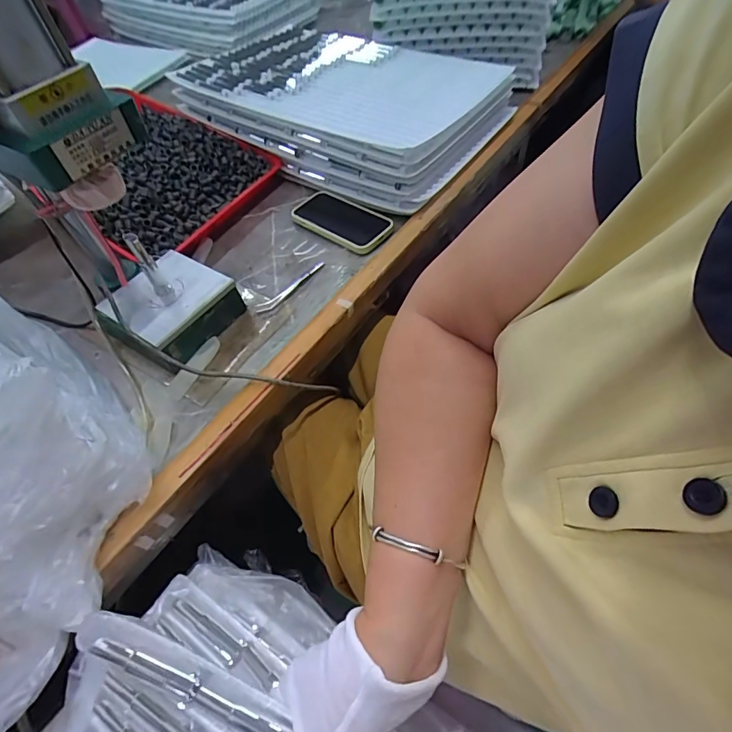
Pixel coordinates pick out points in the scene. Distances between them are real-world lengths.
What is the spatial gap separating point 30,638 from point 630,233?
0.459m

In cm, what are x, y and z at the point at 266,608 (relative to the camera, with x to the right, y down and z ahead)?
(-9.6, 23.4, 42.0)

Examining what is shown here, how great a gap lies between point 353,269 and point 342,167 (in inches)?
6.54

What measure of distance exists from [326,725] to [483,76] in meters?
0.931

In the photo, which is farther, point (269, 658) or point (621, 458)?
point (269, 658)

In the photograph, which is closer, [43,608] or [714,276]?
[714,276]

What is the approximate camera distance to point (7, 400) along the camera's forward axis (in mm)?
301

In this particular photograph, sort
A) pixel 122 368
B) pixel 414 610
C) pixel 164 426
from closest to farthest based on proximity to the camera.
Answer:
pixel 414 610, pixel 164 426, pixel 122 368

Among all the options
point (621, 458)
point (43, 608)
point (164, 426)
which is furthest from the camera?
point (164, 426)

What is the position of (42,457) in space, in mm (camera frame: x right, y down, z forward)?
(-232, 66, 313)

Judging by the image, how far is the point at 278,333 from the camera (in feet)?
1.746

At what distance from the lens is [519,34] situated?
0.797 metres

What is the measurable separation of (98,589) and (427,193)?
0.605 m

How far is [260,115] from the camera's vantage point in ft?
2.235

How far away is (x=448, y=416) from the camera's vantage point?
0.892 ft

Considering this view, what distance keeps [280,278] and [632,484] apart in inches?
20.30

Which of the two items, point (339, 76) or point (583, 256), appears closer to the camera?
point (583, 256)

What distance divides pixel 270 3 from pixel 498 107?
0.697 meters

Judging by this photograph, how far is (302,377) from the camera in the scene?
19.80 inches

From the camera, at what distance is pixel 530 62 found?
0.825 m

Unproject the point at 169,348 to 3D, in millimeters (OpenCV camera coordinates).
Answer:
(-221, -19, 490)

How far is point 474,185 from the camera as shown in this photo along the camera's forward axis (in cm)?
68.7

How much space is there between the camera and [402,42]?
81.2cm
